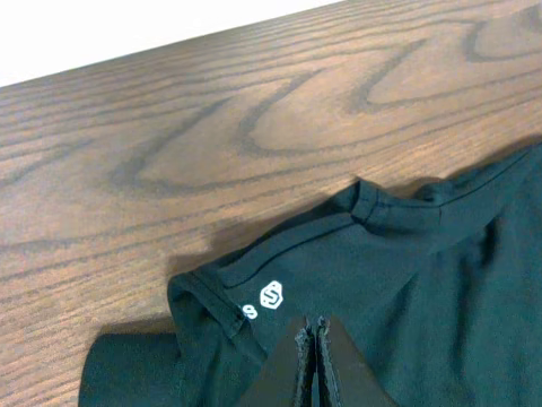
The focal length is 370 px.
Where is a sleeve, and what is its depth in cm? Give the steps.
Location: (133, 365)
Edges: (83, 371), (182, 369)
Size in the image = sqrt((182 - 83)^2 + (371 - 369)^2) = 99 px
Physical size ≈ 6.2 cm
Depth = focal length * physical size / size in the image = 370 * 6.2 / 99 = 23.2 cm
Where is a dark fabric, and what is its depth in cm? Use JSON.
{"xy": [495, 280], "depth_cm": 29.5}
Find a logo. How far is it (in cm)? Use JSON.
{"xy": [271, 293], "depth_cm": 24.1}
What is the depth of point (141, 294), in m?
0.252
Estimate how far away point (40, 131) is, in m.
0.269
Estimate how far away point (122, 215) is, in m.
0.263
